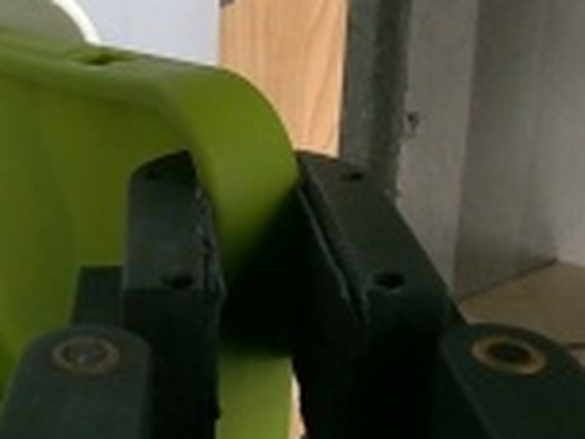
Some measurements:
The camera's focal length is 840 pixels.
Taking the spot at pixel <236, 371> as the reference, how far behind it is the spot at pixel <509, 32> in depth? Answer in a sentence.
The camera's distance to the spot at pixel <509, 32> is greater than its distance to the spot at pixel <236, 371> by 5ft.

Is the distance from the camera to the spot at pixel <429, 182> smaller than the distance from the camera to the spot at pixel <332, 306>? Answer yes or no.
no

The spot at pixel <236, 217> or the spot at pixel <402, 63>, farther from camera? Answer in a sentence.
When the spot at pixel <236, 217> and the spot at pixel <402, 63> are compared by camera distance, the farther is the spot at pixel <402, 63>.

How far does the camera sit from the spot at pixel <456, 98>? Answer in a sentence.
The distance between the lens and the spot at pixel <456, 98> is 5ft.

